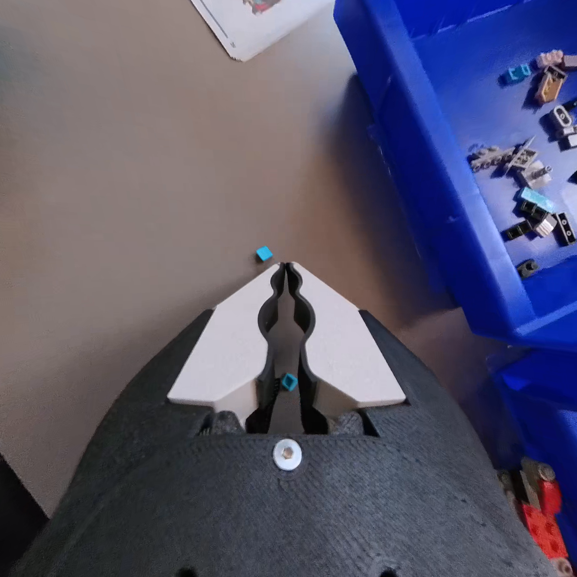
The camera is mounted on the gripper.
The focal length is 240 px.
Estimate the camera's range to the bin seen at <437, 193>.
A) 12.2 cm
B) 42.9 cm
C) 6.5 cm
D) 22.9 cm
A
What's the camera depth reading for the spot at <313, 118>?
A) 16.9 cm
B) 8.8 cm
A
I want to know how far the small teal tile seen at <264, 252> is from the camera.
A) 9.1 cm
B) 46.1 cm
C) 15.7 cm
D) 26.9 cm
C
Of the two, the spot at <561, 334> and the spot at <294, 128>, which is closest to the camera?
A) the spot at <294, 128>
B) the spot at <561, 334>
B
Compared with the spot at <35, 236>, is the spot at <258, 283> farther from the camera?
A) No
B) Yes
A
What's the camera depth reading for the spot at <169, 264>?
A) 33.1 cm
B) 15.8 cm
C) 69.4 cm
D) 145.5 cm
B
Tell me how far into the scene the spot at <372, 331> sits, measured from the camera.
A) 24.0 cm
B) 14.5 cm
C) 8.8 cm
D) 39.7 cm
C
